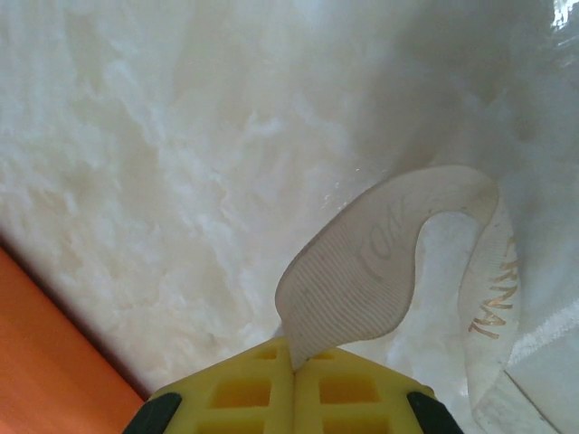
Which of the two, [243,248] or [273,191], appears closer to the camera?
[273,191]

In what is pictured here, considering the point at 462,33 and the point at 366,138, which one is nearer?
the point at 462,33

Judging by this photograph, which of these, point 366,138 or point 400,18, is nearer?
point 400,18

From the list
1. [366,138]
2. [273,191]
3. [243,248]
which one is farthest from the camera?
[243,248]

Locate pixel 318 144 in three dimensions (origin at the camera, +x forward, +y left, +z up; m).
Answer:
(0.142, -0.012, 0.031)

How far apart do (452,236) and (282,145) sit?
0.08 metres

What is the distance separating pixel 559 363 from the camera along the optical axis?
13.6 cm

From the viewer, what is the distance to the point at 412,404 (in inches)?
2.37

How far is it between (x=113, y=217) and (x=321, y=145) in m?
0.15

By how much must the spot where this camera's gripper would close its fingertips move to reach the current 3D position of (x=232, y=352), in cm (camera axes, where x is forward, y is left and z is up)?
(13.1, 3.7, -4.8)

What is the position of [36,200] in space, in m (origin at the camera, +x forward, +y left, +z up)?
(0.252, 0.181, 0.015)

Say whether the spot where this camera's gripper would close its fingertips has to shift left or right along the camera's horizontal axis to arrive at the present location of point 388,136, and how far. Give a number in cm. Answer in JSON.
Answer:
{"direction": "right", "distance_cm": 3.5}

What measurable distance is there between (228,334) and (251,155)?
11.8cm

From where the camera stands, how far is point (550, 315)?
0.13 metres

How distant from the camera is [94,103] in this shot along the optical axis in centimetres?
18.8

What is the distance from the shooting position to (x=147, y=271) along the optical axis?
0.23 metres

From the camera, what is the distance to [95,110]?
0.19 m

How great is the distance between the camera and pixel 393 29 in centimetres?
11.5

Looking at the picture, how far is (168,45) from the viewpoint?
0.503 ft

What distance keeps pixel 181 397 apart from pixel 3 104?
251mm

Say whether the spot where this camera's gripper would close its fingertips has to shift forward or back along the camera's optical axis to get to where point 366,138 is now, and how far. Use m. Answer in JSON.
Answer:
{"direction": "forward", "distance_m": 0.040}

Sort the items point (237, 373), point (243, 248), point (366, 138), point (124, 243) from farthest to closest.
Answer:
point (124, 243) > point (243, 248) > point (366, 138) > point (237, 373)

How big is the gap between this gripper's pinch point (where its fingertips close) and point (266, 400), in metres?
0.02

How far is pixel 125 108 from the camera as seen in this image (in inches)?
7.07

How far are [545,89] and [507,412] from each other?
135mm

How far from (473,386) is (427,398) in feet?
0.39

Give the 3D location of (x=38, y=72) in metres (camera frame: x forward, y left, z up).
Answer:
(0.197, 0.141, 0.083)
